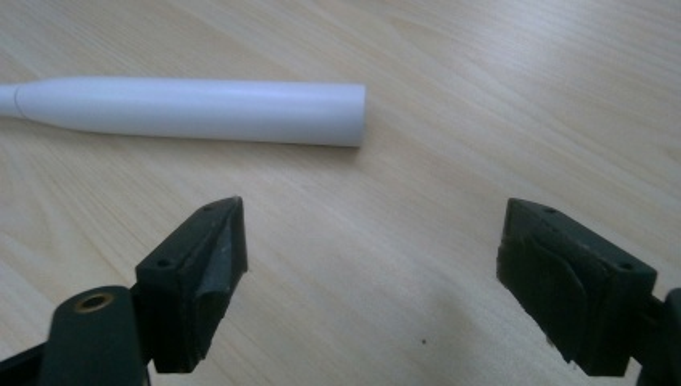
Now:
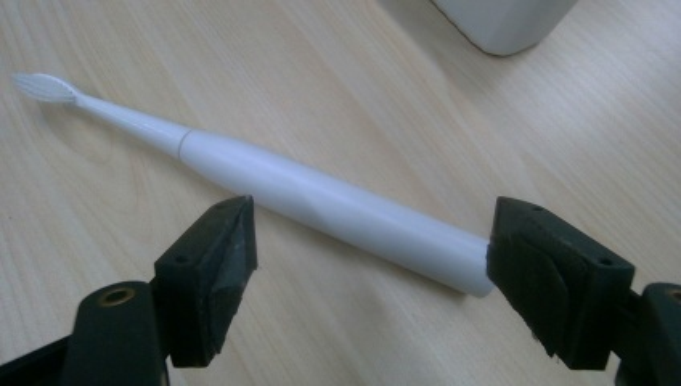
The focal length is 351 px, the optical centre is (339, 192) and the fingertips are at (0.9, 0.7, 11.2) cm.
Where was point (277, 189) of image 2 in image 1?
[125, 109]
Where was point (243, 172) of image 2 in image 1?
[90, 106]
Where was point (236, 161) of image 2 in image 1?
[77, 96]
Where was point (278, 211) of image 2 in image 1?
[141, 134]
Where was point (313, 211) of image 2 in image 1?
[170, 119]
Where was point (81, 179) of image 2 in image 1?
out of view
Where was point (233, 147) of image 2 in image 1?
[72, 85]
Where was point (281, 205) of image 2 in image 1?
[140, 125]
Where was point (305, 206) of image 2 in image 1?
[161, 116]
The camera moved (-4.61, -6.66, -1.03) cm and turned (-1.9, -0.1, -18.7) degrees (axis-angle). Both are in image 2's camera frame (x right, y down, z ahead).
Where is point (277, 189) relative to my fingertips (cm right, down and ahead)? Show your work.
In image 1: (125, 109)
Lens distortion: small
With the camera's turn undone = (125, 109) rotated by (1.9, 0.1, 18.7) degrees = (164, 32)
Shift in y = 32 - 189 = -157 px
Pixels from centre = 32 - 192 = -160 px
Depth = (focal length * move down - pixels from centre * move ahead) / shift = (351 * (-6.66) - (-160) * (-1.03)) / (-157) = (-2337.66 - 164.8) / (-157) = -2502.46 / (-157) = 15.9 cm
Right of the camera = (x - centre x) * depth / focal length = (277 - 339) * 15.9 / 351 = -2.8 cm
Down from the camera = (y - centre y) * depth / focal length = (189 - 192) * 15.9 / 351 = -0.1 cm
From the fingertips = (right, down, depth) - fingertips = (-2.8, -0.1, 15.9) - (0.9, 0.7, 11.2) = (-3.7, -0.8, 4.7) cm
Between the fingers? no
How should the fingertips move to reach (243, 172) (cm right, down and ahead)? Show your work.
In image 1: (90, 106)
Lens distortion: small
With the camera's turn undone = (90, 106) rotated by (1.9, 0.1, 18.7) degrees = (131, 17)
Shift in y = 17 - 172 = -155 px
Pixels from centre = 17 - 192 = -175 px
Depth = (focal length * move down - pixels from centre * move ahead) / shift = (351 * (-6.66) - (-175) * (-1.03)) / (-155) = (-2337.66 - 180.25) / (-155) = -2517.91 / (-155) = 16.2 cm
Right of the camera = (x - centre x) * depth / focal length = (243 - 339) * 16.2 / 351 = -4.4 cm
Down from the camera = (y - centre y) * depth / focal length = (172 - 192) * 16.2 / 351 = -0.9 cm
From the fingertips = (right, down, depth) - fingertips = (-4.4, -0.9, 16.2) - (0.9, 0.7, 11.2) = (-5.3, -1.6, 5.0) cm
Between the fingers? no
